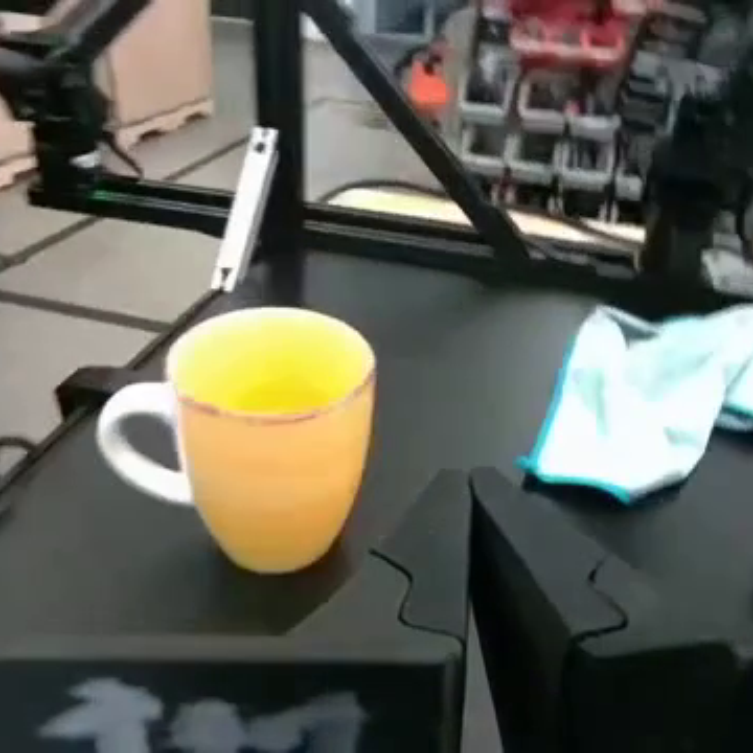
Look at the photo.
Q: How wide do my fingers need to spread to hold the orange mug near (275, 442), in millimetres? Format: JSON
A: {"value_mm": 98}
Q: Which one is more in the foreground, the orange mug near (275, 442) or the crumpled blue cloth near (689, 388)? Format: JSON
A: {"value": "orange mug"}
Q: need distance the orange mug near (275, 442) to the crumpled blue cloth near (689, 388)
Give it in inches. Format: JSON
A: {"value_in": 11.6}
